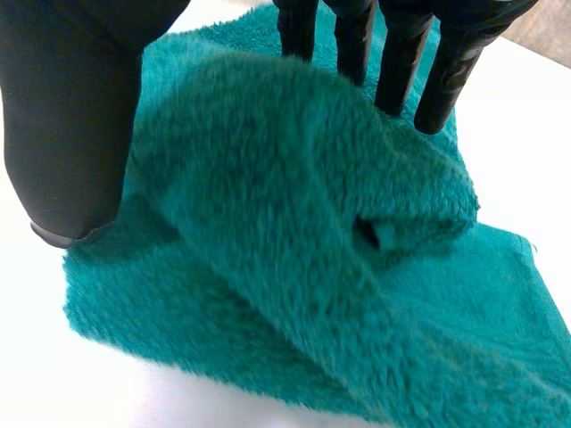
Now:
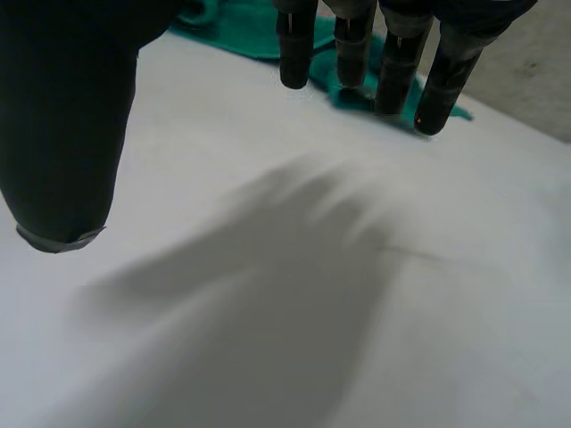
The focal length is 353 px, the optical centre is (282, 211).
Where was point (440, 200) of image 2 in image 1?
out of view
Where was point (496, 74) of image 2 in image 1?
out of view
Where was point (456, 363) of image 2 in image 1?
out of view
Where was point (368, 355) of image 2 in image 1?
out of view
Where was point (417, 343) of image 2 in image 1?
out of view
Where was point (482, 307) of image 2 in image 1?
out of view
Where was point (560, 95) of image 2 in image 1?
out of view
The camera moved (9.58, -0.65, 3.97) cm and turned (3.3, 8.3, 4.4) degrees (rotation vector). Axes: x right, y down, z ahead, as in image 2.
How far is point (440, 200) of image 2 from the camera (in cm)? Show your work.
Same point in image 1: out of view, so can't triangulate
Estimated depth ≈ 25.9 cm
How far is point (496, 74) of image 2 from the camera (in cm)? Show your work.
Same point in image 1: out of view, so can't triangulate
Estimated depth ≈ 56.3 cm
